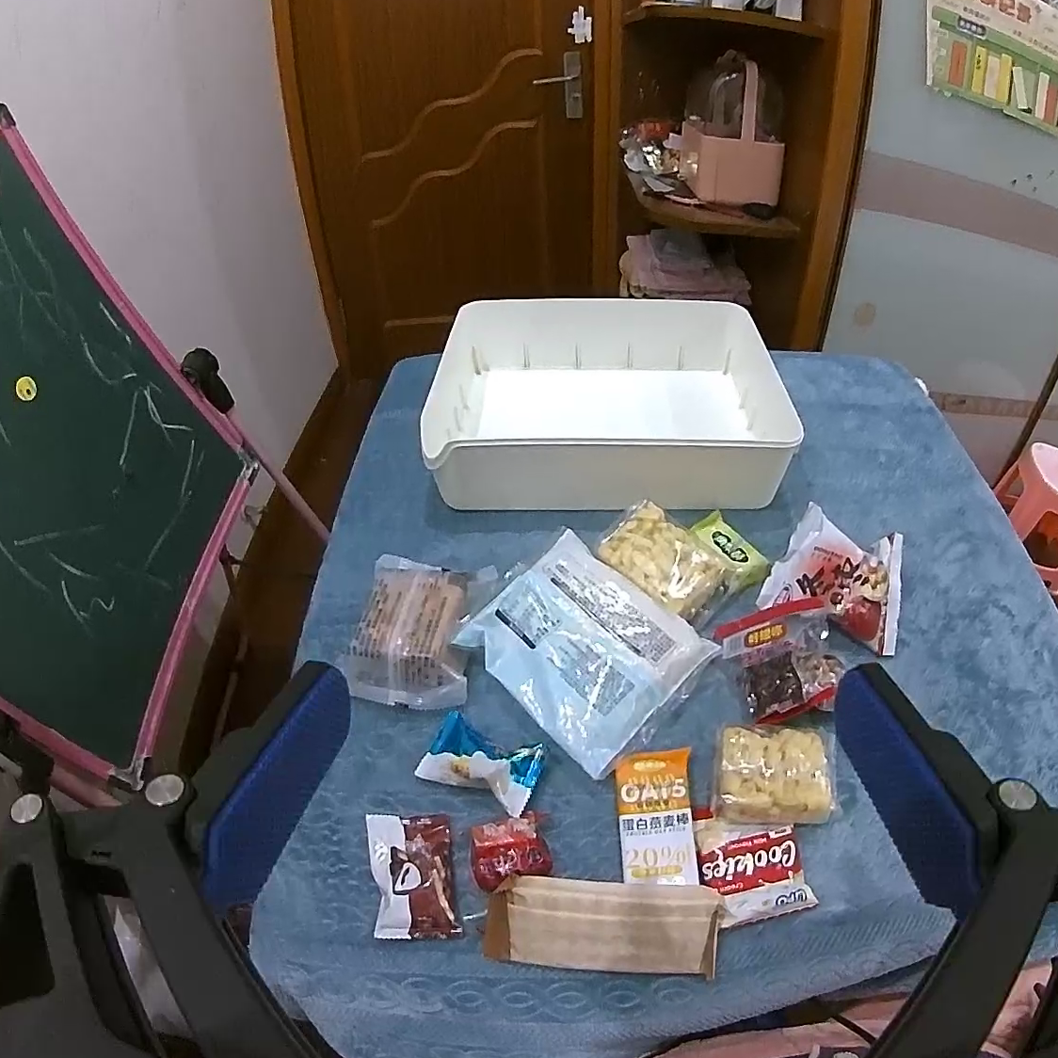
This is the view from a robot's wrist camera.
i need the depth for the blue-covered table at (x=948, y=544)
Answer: Around 47 cm
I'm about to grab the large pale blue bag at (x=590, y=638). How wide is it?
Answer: Around 13 cm
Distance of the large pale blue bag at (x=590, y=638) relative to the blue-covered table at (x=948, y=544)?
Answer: Around 35 cm
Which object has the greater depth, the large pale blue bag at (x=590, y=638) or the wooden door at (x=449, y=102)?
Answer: The wooden door
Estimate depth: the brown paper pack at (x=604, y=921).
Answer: Around 25 cm
